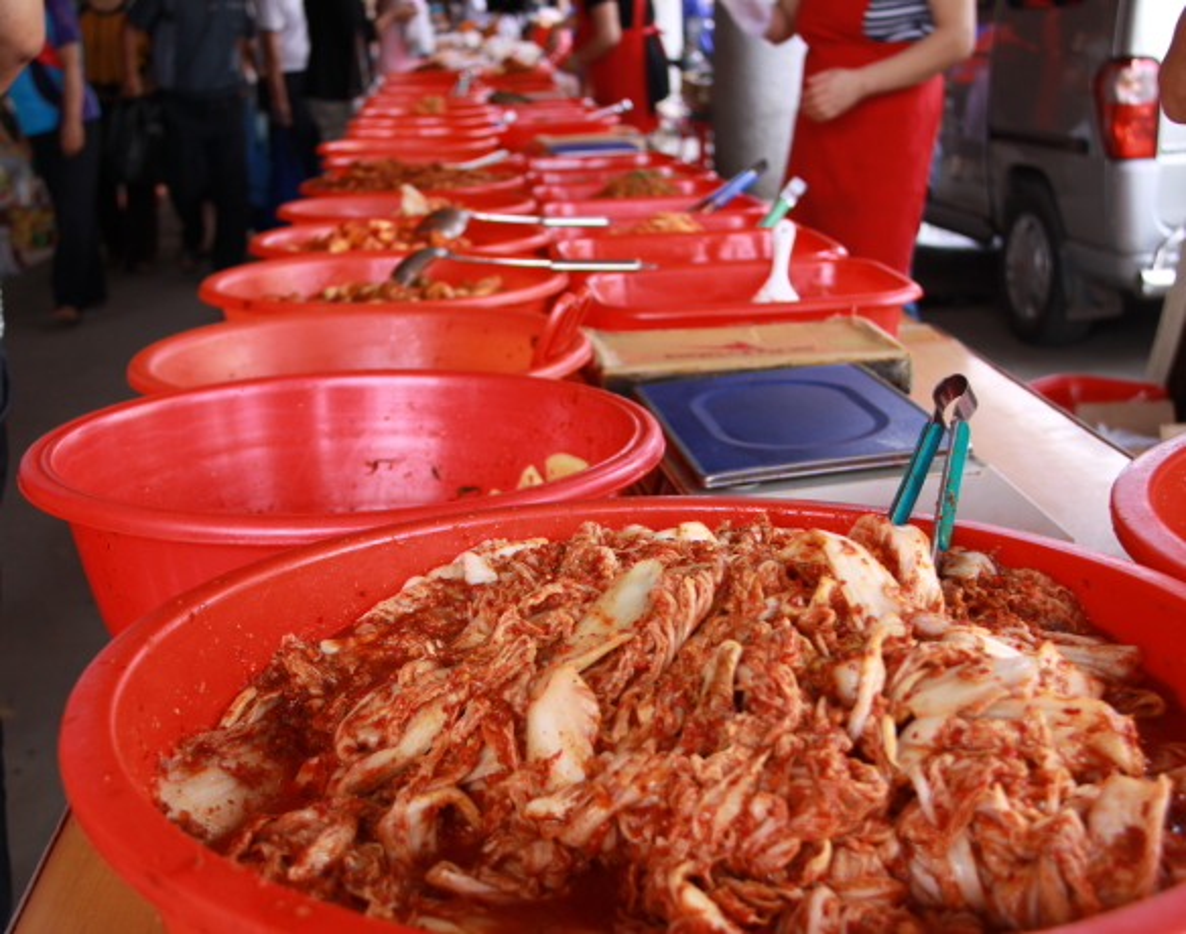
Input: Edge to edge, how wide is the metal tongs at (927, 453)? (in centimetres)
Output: 3.6 centimetres
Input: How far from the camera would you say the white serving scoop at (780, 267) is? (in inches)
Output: 76.2 inches
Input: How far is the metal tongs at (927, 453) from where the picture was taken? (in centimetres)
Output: 112.4 centimetres
